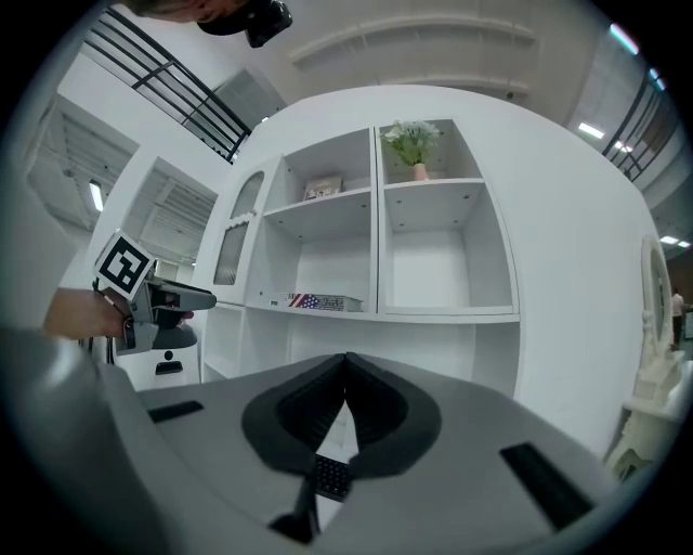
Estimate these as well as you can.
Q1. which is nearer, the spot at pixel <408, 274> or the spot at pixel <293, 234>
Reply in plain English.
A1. That's the spot at pixel <408, 274>.

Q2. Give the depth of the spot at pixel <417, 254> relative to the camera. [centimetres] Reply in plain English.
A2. 54.1cm from the camera.

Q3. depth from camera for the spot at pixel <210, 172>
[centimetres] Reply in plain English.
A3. It's 124.7cm away.

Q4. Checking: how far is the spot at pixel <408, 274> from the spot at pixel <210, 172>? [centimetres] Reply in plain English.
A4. approx 208.0cm

